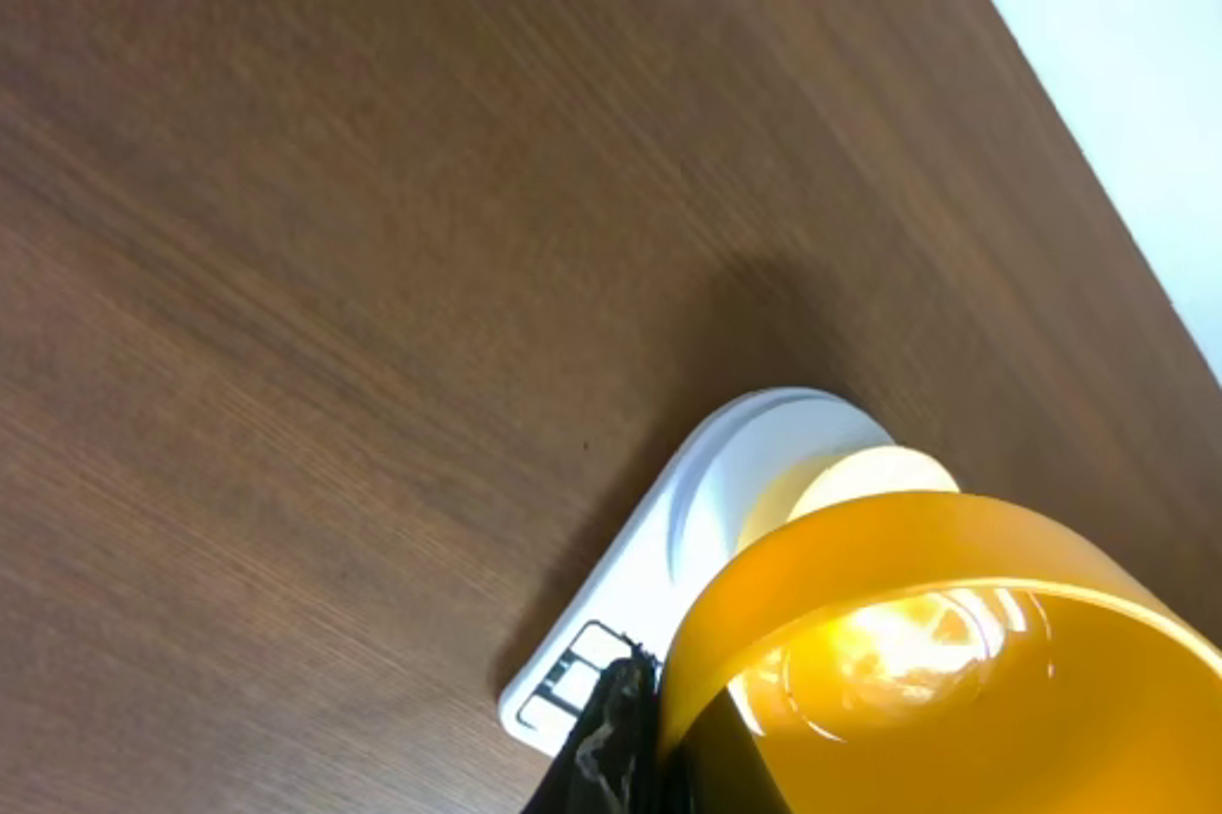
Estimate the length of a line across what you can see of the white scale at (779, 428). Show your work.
True size ≈ 21.3 cm
Opposite edges: (498, 714), (836, 397)
Size in the image = √((836 - 498)² + (714 - 397)²) = 463 px
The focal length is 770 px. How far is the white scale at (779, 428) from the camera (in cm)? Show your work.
Depth = focal length × true size / size in the image = 770 × 21.3 / 463 = 35.4 cm
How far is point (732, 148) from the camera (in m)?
0.381
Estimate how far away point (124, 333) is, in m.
0.271
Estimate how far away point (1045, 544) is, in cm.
8.6
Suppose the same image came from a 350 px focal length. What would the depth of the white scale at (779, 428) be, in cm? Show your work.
Depth = focal length × true size / size in the image = 350 × 21.3 / 463 = 16.1 cm
